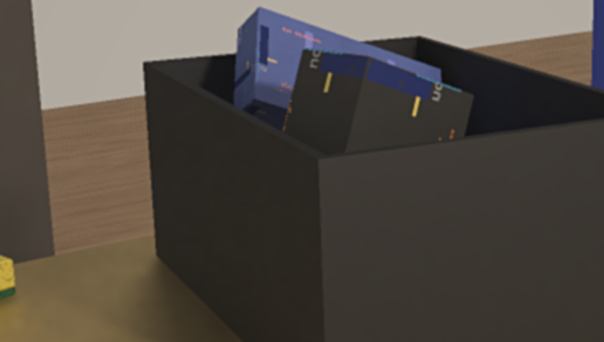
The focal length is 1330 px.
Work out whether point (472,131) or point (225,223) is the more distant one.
point (472,131)
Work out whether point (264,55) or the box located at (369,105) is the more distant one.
point (264,55)
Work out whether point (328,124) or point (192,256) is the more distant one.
point (192,256)
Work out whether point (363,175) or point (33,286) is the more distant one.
point (33,286)
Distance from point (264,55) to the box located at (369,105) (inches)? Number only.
7.0
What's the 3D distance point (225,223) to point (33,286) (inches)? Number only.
8.6
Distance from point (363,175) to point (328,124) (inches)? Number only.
5.1
